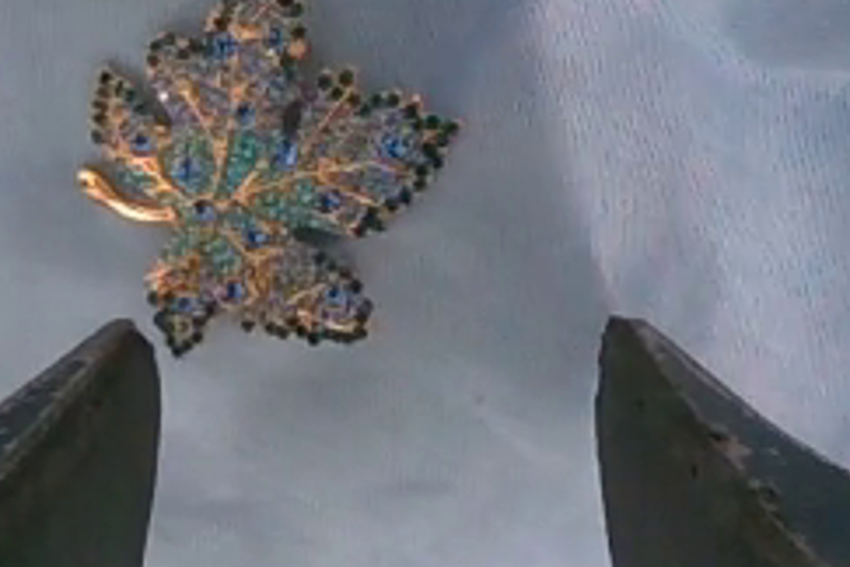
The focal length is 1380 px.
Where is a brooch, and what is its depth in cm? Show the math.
Location: (264, 166)
Edge pixels: (189, 33), (366, 323)
Size in the image = sqrt((366 - 189)^2 + (323 - 33)^2) = 340 px
Real size ≈ 3.7 cm
Distance = focal length * real size / size in the image = 1380 * 3.7 / 340 = 15.0 cm
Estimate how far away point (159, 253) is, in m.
0.150
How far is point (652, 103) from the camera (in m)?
0.145
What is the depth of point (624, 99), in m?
0.145
